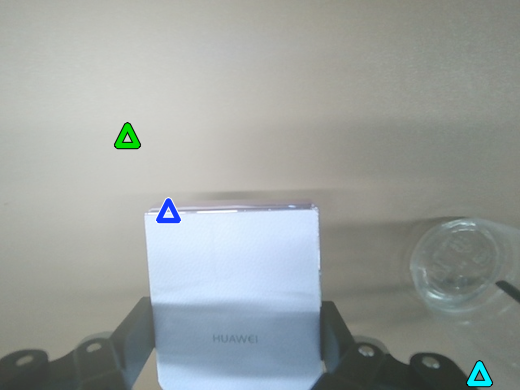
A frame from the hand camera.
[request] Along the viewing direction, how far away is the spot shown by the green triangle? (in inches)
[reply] About 7 in
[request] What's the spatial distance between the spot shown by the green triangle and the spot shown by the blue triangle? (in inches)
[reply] About 3 in
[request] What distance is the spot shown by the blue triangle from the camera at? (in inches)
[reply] About 5 in
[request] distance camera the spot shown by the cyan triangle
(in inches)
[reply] About 9 in
